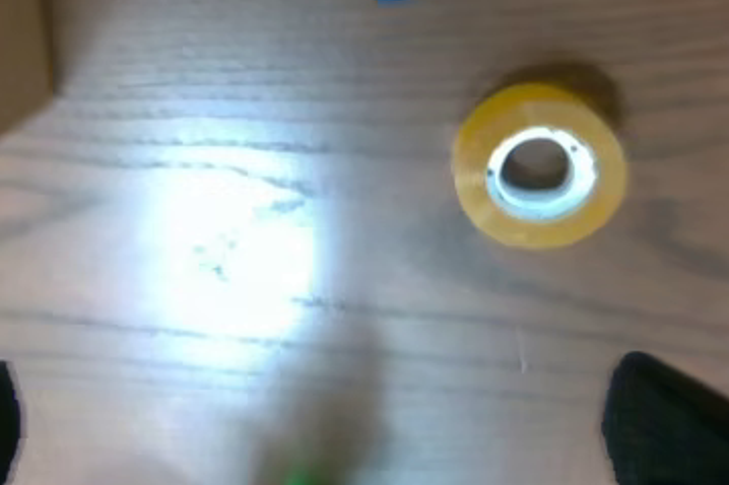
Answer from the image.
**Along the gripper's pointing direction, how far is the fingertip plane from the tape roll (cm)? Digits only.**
12.9

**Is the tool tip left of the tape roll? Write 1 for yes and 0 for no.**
1

